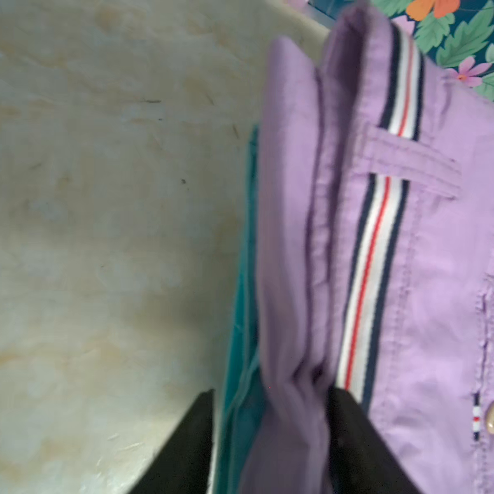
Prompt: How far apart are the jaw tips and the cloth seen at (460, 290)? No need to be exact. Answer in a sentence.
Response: The distance separating the cloth seen at (460, 290) from the fingertips is 0.10 meters.

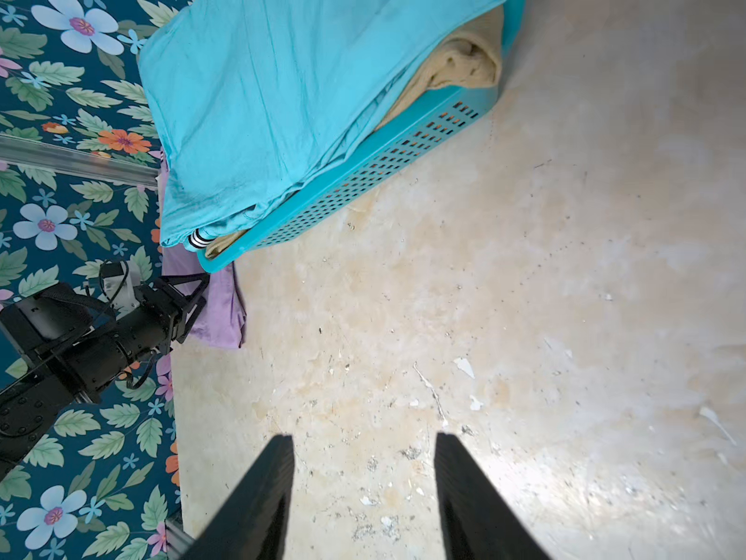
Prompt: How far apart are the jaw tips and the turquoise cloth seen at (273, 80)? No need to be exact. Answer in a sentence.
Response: The distance separating the turquoise cloth seen at (273, 80) from the fingertips is 0.24 meters.

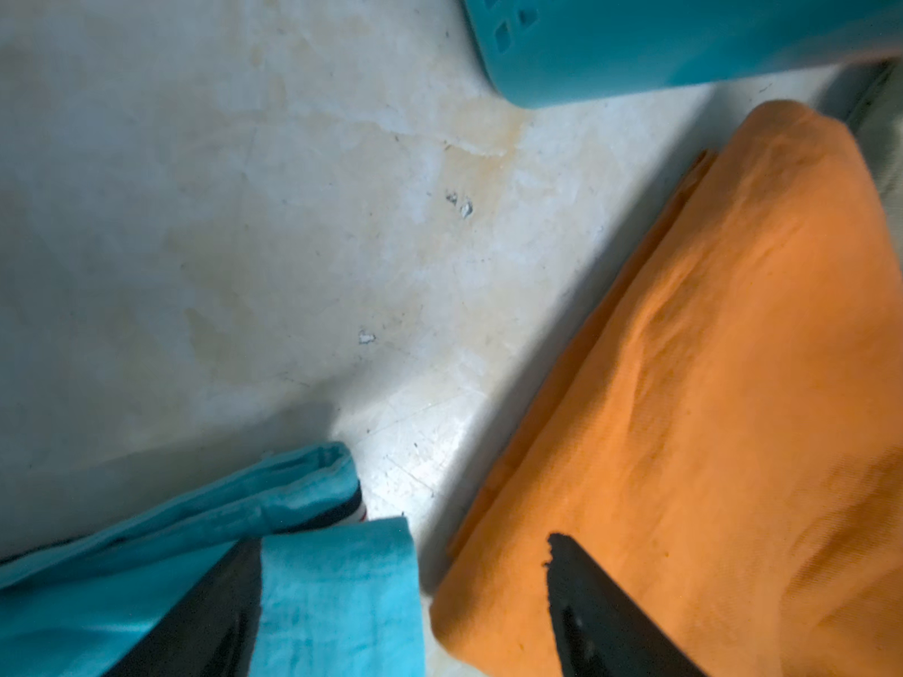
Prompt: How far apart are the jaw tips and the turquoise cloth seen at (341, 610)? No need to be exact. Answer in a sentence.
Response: The distance separating the turquoise cloth seen at (341, 610) from the fingertips is 0.03 meters.

